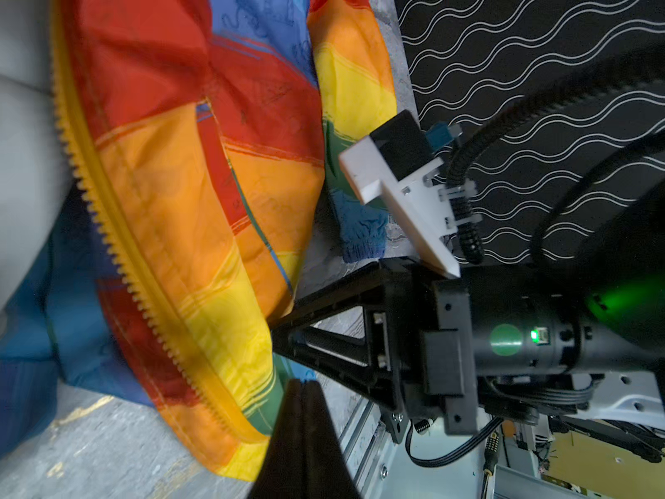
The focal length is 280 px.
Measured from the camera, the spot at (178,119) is 87 millimetres away.
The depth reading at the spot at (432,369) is 128 millimetres.
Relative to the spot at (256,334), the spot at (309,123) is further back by 69 millimetres.
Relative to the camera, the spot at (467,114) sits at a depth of 511 millimetres.
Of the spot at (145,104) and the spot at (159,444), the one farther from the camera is the spot at (159,444).
